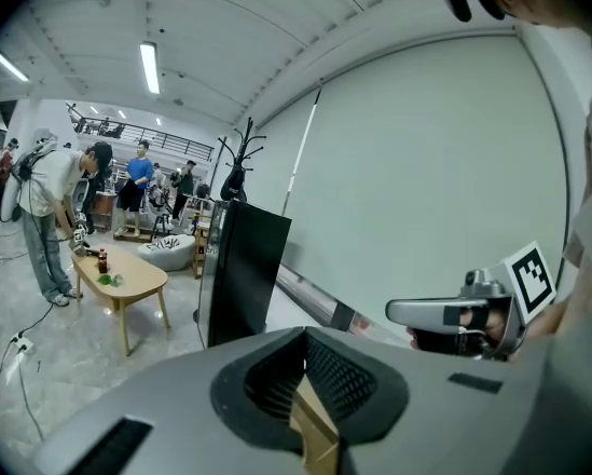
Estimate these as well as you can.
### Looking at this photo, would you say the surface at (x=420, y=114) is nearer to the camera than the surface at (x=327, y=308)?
Yes.

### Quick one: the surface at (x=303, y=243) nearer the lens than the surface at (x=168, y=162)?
Yes.

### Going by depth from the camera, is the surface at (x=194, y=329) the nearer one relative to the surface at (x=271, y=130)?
Yes.

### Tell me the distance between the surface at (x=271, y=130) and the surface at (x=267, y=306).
2.36 metres.

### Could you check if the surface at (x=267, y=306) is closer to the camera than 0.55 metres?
No.

